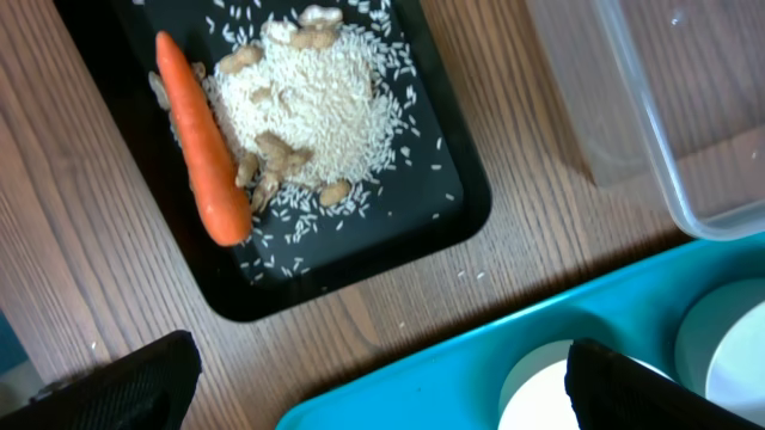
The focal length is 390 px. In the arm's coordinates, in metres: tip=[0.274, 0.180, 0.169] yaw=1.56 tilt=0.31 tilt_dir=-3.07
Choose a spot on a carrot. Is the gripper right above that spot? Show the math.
Carrot: pixel (221, 198)
Going straight down, the gripper lands at: (388, 227)
Offset right in the image ~ -0.103 m
Offset up in the image ~ 0.022 m
Image right, in the arm's axes = (cos(yaw), sin(yaw)) = (cos(1.56), sin(1.56)) = (0.011, 1.000)
Image up, in the arm's axes = (-sin(yaw), cos(yaw)) = (-1.000, 0.011)
Move = offset right * image right + offset up * image up = -0.103 * (0.011, 1.000) + 0.022 * (-1.000, 0.011) = (-0.023, -0.103) m
Target = tip + move = (0.274, 0.180) + (-0.023, -0.103) = (0.251, 0.077) m
Distance to move = sqrt((-0.023)**2 + (-0.103)**2) = 0.106 m
Lined up (within 0.02 m)? 0.106 >= 0.02, so no
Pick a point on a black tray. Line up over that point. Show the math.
Black tray: pixel (386, 239)
Going straight down, the gripper lands at: (388, 227)
Offset right in the image ~ -0.001 m
Offset up in the image ~ -0.008 m
Image right, in the arm's axes = (cos(yaw), sin(yaw)) = (cos(1.56), sin(1.56)) = (0.011, 1.000)
Image up, in the arm's axes = (-sin(yaw), cos(yaw)) = (-1.000, 0.011)
Move = offset right * image right + offset up * image up = -0.001 * (0.011, 1.000) + (-0.008) * (-1.000, 0.011) = (0.008, -0.001) m
Target = tip + move = (0.274, 0.180) + (0.008, -0.001) = (0.282, 0.179) m
Distance to move = sqrt(0.008**2 + (-0.001)**2) = 0.008 m
Lined up already (within 0.02 m)? 0.008 < 0.02, so yes
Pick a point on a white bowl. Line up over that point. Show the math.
White bowl: pixel (721, 336)
Going straight down, the gripper lands at: (388, 227)
Offset right in the image ~ 0.194 m
Offset up in the image ~ -0.053 m
Image right, in the arm's axes = (cos(yaw), sin(yaw)) = (cos(1.56), sin(1.56)) = (0.011, 1.000)
Image up, in the arm's axes = (-sin(yaw), cos(yaw)) = (-1.000, 0.011)
Move = offset right * image right + offset up * image up = 0.194 * (0.011, 1.000) + (-0.053) * (-1.000, 0.011) = (0.055, 0.193) m
Target = tip + move = (0.274, 0.180) + (0.055, 0.193) = (0.329, 0.373) m
Distance to move = sqrt(0.055**2 + 0.193**2) = 0.201 m
Lined up already (within 0.02 m)? 0.201 >= 0.02, so no
